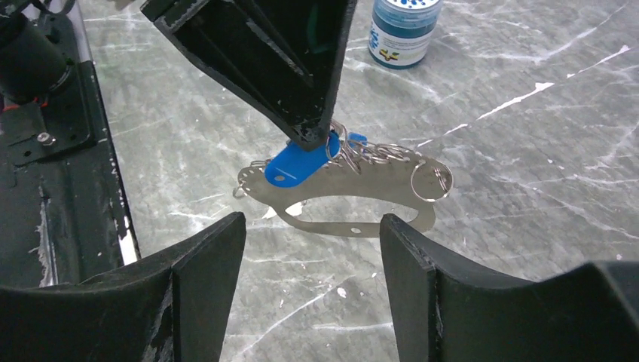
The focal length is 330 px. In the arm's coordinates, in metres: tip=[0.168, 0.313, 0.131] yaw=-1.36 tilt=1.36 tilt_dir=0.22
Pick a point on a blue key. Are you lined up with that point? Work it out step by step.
Blue key: pixel (296, 164)
Spot straight below the gripper: (323, 275)
Gap right in the image ≈ -0.010 m
Gap up in the image ≈ 0.032 m
Image right, in the arm's axes = (cos(yaw), sin(yaw)) = (cos(-1.36), sin(-1.36)) = (0.209, -0.978)
Image up, in the arm's axes = (-sin(yaw), cos(yaw)) = (0.978, 0.209)
Move = gap right × image right + gap up × image up = -0.010 × (0.209, -0.978) + 0.032 × (0.978, 0.209) = (0.029, 0.016) m
New position = tip + move = (0.168, 0.313) + (0.029, 0.016) = (0.197, 0.329) m
Distance to move = √(0.029² + 0.016²) = 0.033 m
Lined up (within 0.02 m)? 0.033 ≥ 0.02, so no
